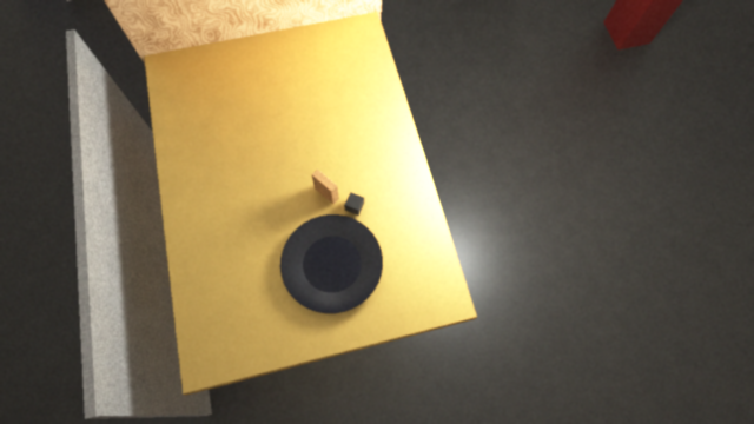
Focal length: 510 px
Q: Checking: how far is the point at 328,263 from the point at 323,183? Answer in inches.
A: 7 in
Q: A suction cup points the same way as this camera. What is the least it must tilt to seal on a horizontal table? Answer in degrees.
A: 21°
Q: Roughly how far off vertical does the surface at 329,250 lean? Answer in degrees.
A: 90°
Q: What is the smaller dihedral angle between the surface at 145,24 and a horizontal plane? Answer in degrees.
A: 90°
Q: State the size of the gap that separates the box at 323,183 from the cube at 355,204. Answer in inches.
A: 1 in
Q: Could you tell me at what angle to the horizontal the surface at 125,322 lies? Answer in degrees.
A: 90°
